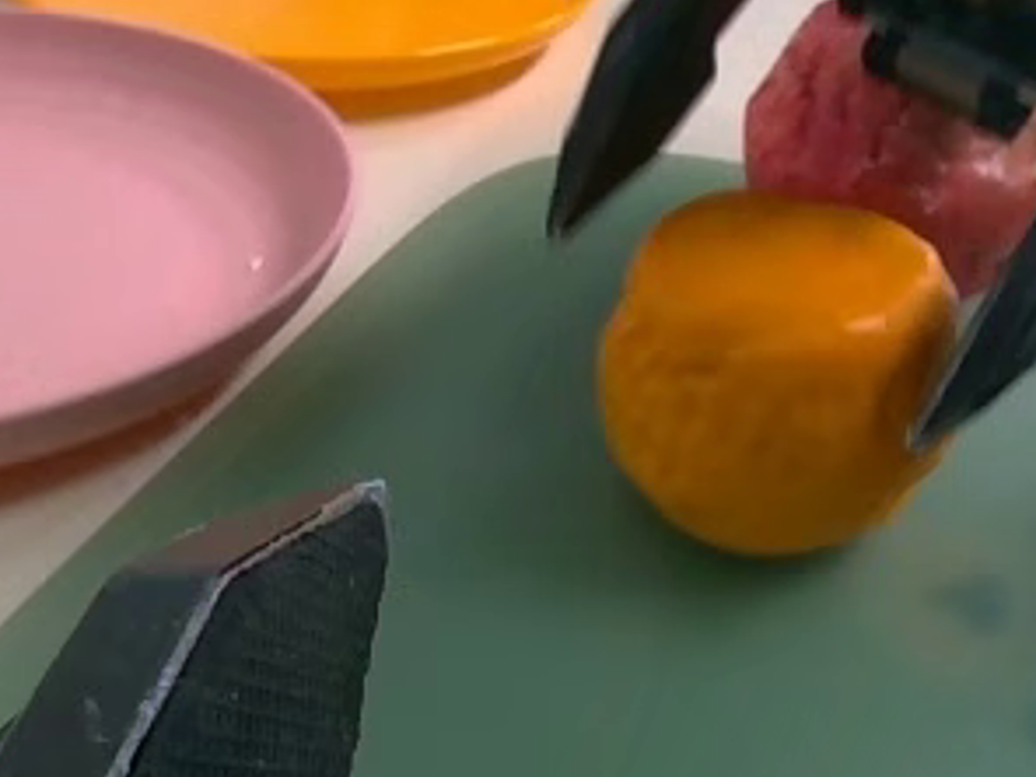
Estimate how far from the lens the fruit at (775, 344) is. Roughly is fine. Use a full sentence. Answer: The distance from the camera to the fruit at (775, 344) is 23 cm.
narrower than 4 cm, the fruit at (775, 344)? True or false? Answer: False.
